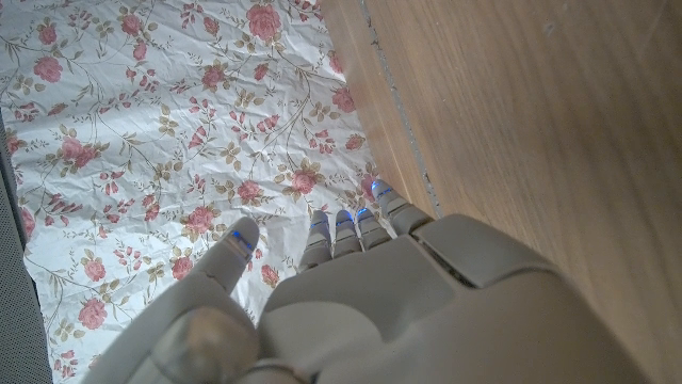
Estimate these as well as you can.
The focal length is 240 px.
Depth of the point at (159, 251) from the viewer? The point at (159, 251) sits about 0.524 m away.
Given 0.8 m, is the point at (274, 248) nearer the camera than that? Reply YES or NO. YES.
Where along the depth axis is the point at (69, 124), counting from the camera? Estimated at 0.578 m.
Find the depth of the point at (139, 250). Somewhere near 0.526 m.
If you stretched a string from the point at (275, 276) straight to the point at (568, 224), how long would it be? Estimated: 0.469 m.
